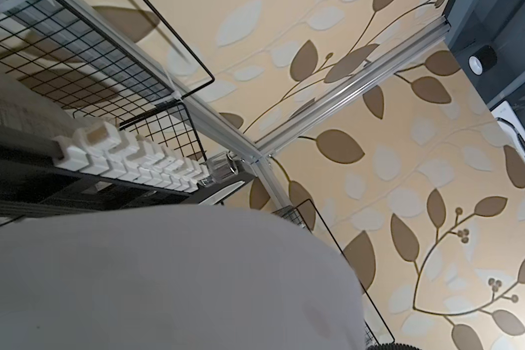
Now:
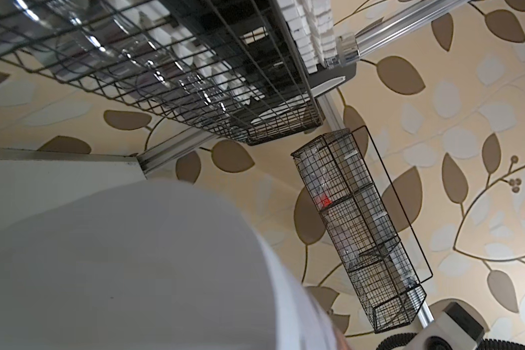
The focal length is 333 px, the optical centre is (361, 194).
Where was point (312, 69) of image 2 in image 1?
[190, 189]
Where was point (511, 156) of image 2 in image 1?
[455, 208]
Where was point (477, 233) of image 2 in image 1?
[434, 289]
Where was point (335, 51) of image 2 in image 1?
[206, 174]
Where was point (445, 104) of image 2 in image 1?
[385, 168]
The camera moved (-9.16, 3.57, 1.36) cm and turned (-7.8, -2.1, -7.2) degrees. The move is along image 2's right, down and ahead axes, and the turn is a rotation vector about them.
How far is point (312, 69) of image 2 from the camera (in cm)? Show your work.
Match in image 1: (190, 189)
Lens distortion: small, but non-square pixels can throw off triangulation
Depth ≈ 27.6 cm
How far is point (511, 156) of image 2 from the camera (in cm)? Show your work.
Match in image 1: (455, 208)
Lens distortion: small
Without the rotation = (455, 208) rotated by (7.8, 2.1, 7.2) degrees = (469, 175)
Shift in x = 469 − 511 = -42 px
Pixels from centre = 469 − 361 = 108 px
Depth = (focal length × move right − pixels from centre × move ahead) ÷ shift = (333 × (-9.16) − 108 × 1.36) ÷ (-42) = (-3050.28 − 146.88) ÷ (-42) = -3197.16 ÷ (-42) = 76.1 cm
